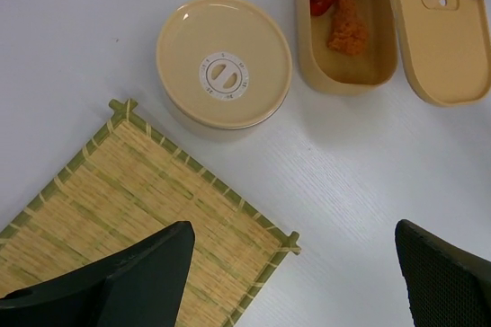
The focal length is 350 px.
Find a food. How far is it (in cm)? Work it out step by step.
Location: (349, 36)
Edges: (345, 54), (355, 2)
Span in the image = √((355 − 345)² + (54 − 2)²) = 53 px
Real span ≈ 6.1 cm
Depth = focal length × real span ÷ span in the image = 350 × 6.1 ÷ 53 = 40.3 cm
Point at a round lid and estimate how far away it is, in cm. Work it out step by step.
Location: (223, 53)
Edges: (156, 62), (290, 62)
Span in the image = 290 − 156 = 134 px
Real span ≈ 11.3 cm
Depth = focal length × real span ÷ span in the image = 350 × 11.3 ÷ 134 = 29.5 cm
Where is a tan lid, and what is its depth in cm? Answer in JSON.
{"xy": [441, 22], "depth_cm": 29.9}
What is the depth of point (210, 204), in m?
0.345
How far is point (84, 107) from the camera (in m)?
0.325
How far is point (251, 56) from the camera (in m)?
0.307
